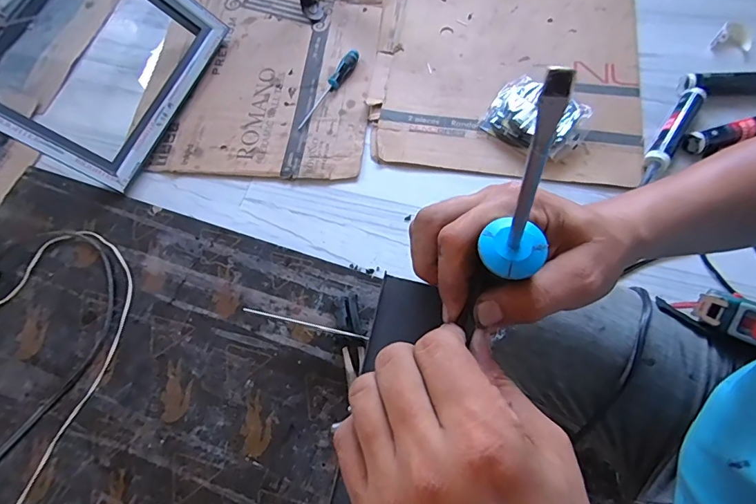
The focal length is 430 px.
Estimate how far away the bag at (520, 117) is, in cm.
96.7
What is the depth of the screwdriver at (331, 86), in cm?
105.2
